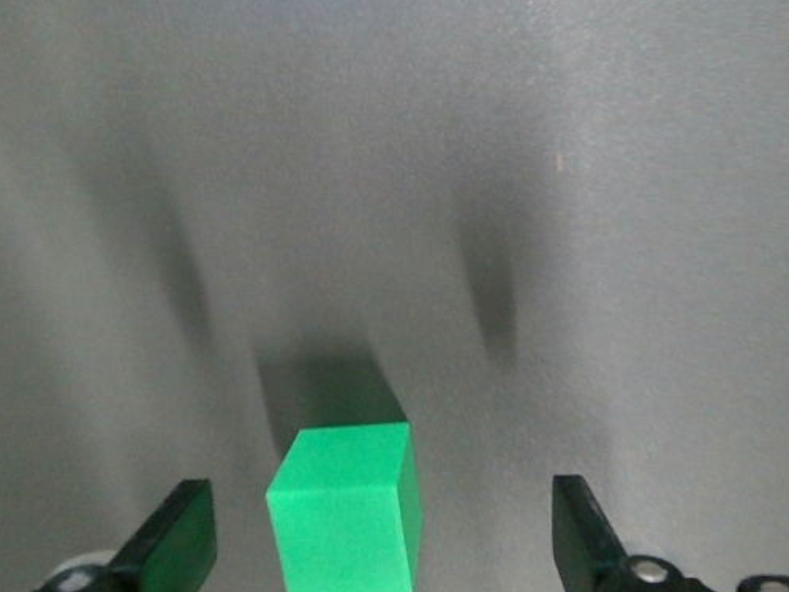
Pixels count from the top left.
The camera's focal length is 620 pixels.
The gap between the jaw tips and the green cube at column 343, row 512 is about 15 mm.
